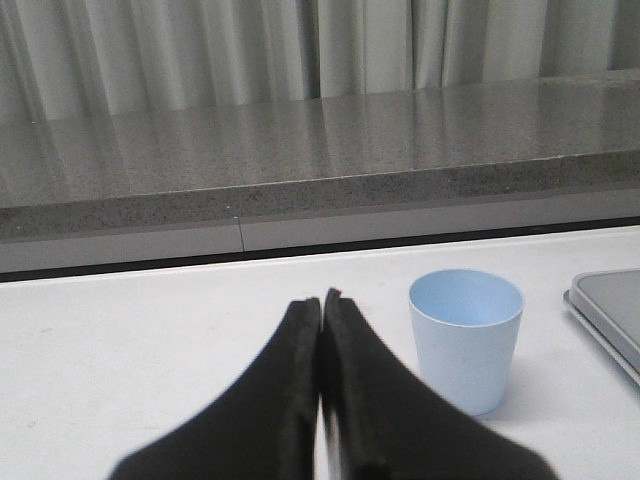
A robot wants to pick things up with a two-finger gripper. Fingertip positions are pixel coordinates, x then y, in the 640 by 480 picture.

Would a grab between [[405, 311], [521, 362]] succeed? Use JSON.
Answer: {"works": true}

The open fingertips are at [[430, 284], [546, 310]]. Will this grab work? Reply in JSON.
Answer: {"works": false, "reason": "slips"}

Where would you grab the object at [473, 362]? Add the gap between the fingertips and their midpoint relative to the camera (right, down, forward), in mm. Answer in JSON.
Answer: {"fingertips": [[399, 320], [532, 332]], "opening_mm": 90, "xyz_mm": [101, 77, 350]}

